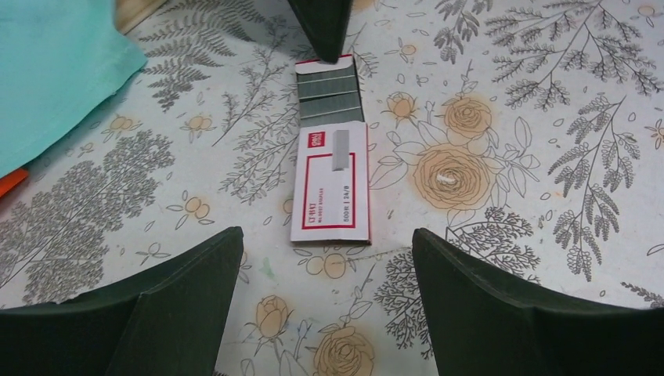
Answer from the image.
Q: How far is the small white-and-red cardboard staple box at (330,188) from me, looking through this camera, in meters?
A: The depth is 0.17 m.
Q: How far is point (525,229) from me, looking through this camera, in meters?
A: The depth is 0.16 m.
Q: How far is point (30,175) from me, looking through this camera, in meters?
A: The depth is 0.22 m.
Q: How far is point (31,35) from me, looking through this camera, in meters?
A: The depth is 0.22 m.
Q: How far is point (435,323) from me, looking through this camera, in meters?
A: The depth is 0.12 m.
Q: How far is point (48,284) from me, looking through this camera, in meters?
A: The depth is 0.19 m.
